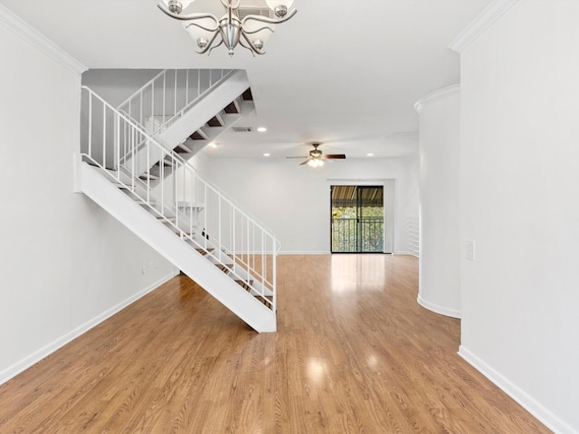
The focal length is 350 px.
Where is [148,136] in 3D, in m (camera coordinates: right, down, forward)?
(-1.44, -0.82, 3.51)

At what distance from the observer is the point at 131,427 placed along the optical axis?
191cm

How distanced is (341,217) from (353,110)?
211 inches

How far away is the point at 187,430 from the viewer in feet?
6.20

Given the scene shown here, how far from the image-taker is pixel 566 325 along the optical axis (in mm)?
1868

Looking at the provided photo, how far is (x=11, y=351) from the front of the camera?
2.48m

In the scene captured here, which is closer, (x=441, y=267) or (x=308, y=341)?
(x=308, y=341)

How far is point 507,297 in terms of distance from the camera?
7.73ft

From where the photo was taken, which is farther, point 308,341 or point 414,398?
point 308,341

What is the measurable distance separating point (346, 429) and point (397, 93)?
146 inches

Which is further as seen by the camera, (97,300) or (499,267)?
(97,300)

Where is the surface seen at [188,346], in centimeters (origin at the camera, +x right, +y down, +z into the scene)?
(-90, 115, 309)

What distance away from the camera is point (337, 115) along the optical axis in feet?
17.4

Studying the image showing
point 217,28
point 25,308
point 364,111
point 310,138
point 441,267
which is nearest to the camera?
point 217,28

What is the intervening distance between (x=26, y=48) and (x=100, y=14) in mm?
711

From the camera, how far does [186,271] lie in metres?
3.38

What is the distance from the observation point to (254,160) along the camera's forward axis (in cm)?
962

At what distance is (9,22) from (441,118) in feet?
13.6

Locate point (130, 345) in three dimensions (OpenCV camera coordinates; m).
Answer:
(-1.42, 1.15, 3.09)

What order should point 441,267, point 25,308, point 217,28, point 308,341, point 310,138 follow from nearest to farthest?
1. point 217,28
2. point 25,308
3. point 308,341
4. point 441,267
5. point 310,138

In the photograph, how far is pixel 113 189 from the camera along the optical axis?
3.27 metres

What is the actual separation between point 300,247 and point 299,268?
93.9 inches

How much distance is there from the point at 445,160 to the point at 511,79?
180 cm
